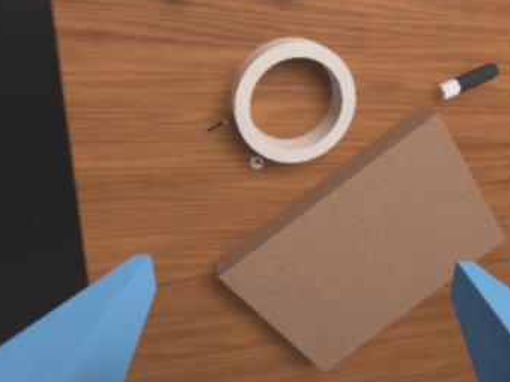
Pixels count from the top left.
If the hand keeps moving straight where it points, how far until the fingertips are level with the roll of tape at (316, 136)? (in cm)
~22.7 centimeters
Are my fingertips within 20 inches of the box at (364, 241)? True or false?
True
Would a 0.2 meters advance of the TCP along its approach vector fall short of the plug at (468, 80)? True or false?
True
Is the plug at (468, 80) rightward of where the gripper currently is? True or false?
True
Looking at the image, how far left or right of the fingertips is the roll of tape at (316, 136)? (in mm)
11 millimeters to the right
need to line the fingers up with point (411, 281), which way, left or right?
Right
